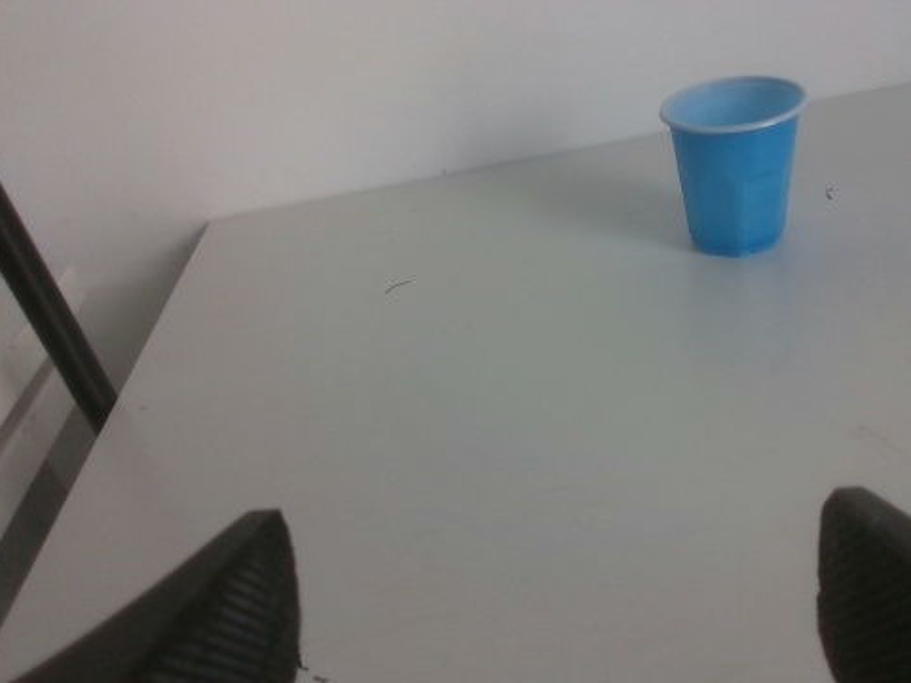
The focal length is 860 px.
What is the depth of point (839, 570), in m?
0.110
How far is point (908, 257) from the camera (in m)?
0.435
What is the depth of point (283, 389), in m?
0.430
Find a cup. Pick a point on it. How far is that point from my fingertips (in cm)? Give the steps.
Where the fingertips would meet: pixel (573, 552), depth ~ 11.9 cm
Cup: pixel (746, 198), depth ~ 44.0 cm
Ahead = object depth - fingertip depth = 44.0 - 11.9 = 32.1 cm
Right of the fingertips ~ 9.9 cm
Down from the fingertips ~ -10.4 cm
Distance = sqrt(ahead**2 + right**2 + down**2) = sqrt(32.1**2 + 9.9**2 + (-10.4)**2) = 35.2 cm
